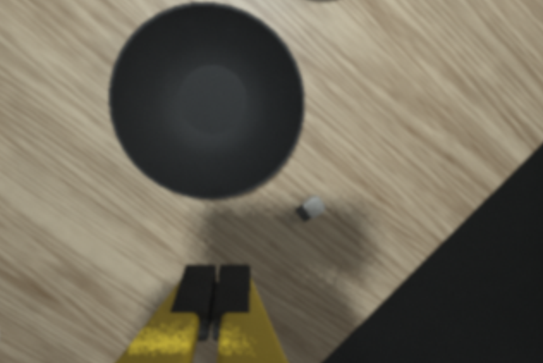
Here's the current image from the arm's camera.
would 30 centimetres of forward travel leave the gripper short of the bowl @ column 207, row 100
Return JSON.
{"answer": true}
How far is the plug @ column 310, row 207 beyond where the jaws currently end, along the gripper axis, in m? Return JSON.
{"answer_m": 0.345}
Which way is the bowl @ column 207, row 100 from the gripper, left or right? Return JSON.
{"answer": "left"}
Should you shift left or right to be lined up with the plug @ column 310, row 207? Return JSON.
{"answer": "right"}
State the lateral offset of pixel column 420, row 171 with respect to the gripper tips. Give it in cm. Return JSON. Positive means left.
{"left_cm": -20.9}
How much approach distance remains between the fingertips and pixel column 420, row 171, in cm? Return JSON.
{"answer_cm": 36.4}
